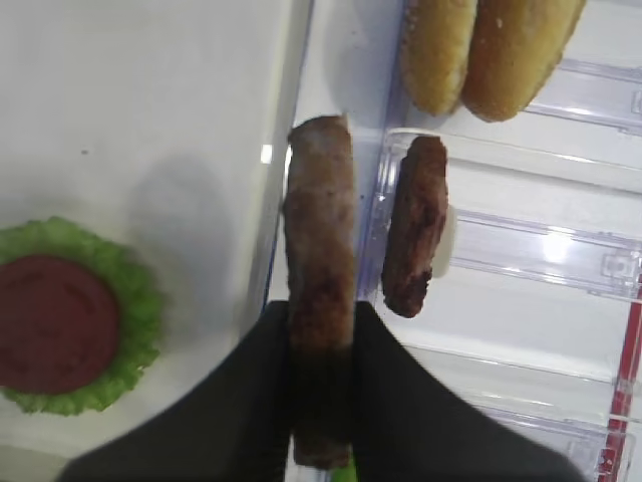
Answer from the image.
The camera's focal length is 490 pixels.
<question>I wonder if the point at (326, 289) is further away from the camera than the point at (100, 403).
(A) Yes
(B) No</question>
<answer>(B) No</answer>
<question>I wonder if the point at (600, 434) is further away from the camera than the patty located at (319, 265).
(A) No
(B) Yes</question>
<answer>(B) Yes</answer>
<question>does the point at (260, 290) sit further than 0.2 m away from the lens
(A) Yes
(B) No</question>
<answer>(A) Yes</answer>
<question>How far does the camera sit from the point at (494, 203)?
(A) 0.301 m
(B) 0.467 m
(C) 0.726 m
(D) 0.194 m</question>
<answer>(A) 0.301 m</answer>
<question>Does the point at (482, 375) fall at a range of less than 0.7 m from the camera?
(A) No
(B) Yes</question>
<answer>(B) Yes</answer>
<question>Work out how far the point at (153, 80) is from the camera's viewpoint.
(A) 1.177 m
(B) 0.298 m
(C) 0.592 m</question>
<answer>(B) 0.298 m</answer>
<question>From the point at (100, 403), how far is the patty located at (319, 265)?
(A) 0.178 m
(B) 0.253 m</question>
<answer>(B) 0.253 m</answer>
